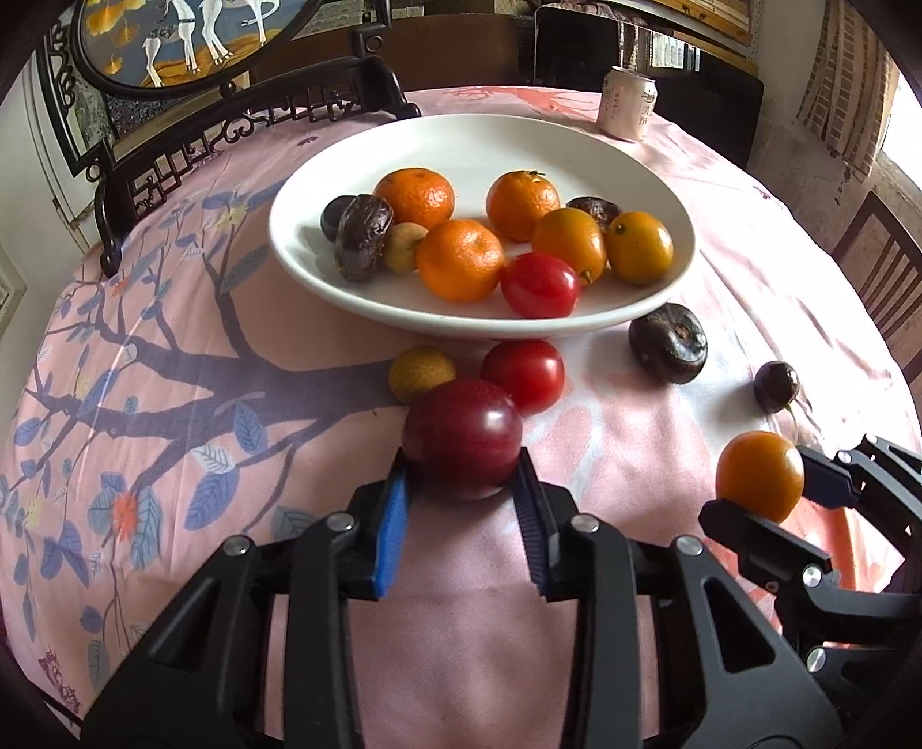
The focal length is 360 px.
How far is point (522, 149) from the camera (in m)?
0.26
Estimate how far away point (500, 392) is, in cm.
11.3
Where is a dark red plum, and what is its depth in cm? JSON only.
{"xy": [461, 434], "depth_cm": 10.1}
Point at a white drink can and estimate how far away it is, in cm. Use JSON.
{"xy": [627, 103], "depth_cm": 28.7}
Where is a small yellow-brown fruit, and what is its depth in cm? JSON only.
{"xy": [417, 372], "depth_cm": 12.9}
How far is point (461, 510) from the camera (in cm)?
12.0
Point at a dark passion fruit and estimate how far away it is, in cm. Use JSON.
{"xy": [668, 349], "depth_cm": 13.4}
